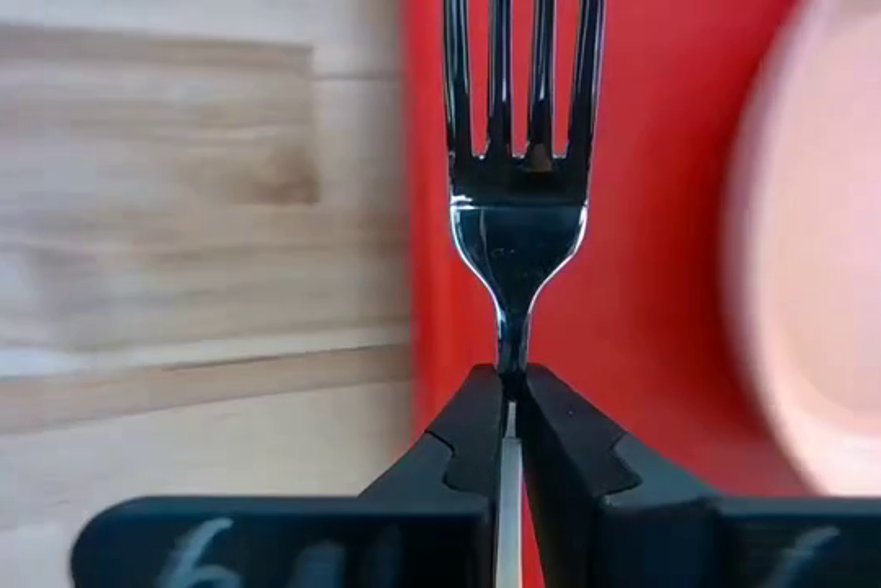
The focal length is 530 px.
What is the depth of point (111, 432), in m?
0.15
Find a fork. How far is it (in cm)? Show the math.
Position in the image: (517, 190)
Edges: (451, 198), (586, 198)
Size in the image = 586 - 451 = 135 px
Actual size ≈ 2.4 cm
Depth = focal length · actual size / size in the image = 530 · 2.4 / 135 = 9.4 cm
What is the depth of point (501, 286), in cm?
9.6
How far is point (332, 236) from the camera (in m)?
0.16
